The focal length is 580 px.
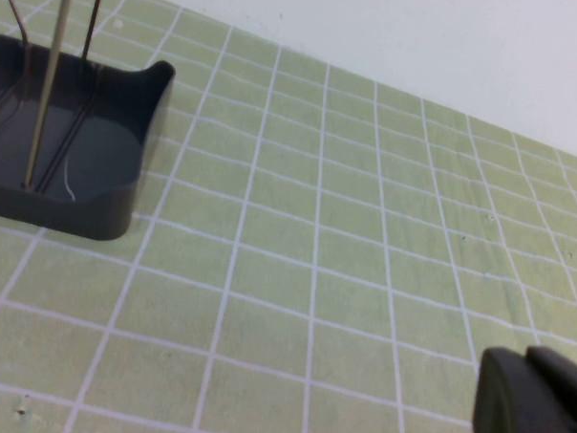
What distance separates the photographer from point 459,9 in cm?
50.4

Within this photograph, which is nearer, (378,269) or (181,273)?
(181,273)

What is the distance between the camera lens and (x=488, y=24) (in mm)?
511

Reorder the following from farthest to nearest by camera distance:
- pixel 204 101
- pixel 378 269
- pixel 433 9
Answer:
pixel 433 9 → pixel 204 101 → pixel 378 269

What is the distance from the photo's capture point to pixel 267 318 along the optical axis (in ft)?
0.982

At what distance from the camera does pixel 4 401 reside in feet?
0.736

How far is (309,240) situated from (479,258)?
0.132 metres

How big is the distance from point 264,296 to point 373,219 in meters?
0.119

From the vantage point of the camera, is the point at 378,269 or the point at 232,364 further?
the point at 378,269

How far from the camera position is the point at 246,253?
1.077ft

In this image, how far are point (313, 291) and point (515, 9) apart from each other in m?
0.332

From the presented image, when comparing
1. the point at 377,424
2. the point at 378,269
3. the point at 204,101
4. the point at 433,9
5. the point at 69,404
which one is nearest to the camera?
the point at 69,404

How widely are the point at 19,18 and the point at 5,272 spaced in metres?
0.227

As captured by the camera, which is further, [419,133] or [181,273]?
[419,133]

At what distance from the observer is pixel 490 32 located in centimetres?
51.5

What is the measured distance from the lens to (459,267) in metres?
0.390

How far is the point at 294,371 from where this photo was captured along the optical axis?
28.2 cm

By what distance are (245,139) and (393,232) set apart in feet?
0.399

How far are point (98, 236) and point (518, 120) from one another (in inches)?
16.97

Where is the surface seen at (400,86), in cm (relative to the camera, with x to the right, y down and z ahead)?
(10.6, -12.3, 55.3)

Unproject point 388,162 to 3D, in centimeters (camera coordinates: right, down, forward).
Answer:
(7.8, -4.2, 45.6)

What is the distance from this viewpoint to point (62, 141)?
34.4 centimetres

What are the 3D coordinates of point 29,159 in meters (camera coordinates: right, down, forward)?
(-0.143, -0.031, 0.323)
